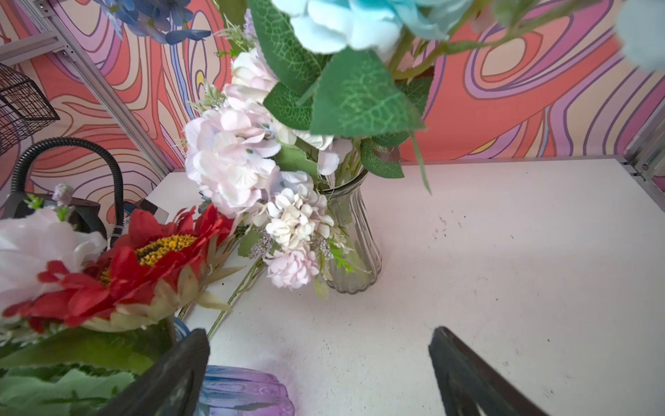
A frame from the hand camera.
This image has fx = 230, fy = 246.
If the leaf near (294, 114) stays put, which way does the red gerbera go to reach it, right or left?
Answer:
right
In the image, to move the red gerbera to the leaf, is the direction down or up?
Answer:
up
Is a 14 cm forward movement of the gripper going to overshoot the leaf with the fingertips? Answer yes or no.
Answer:
yes
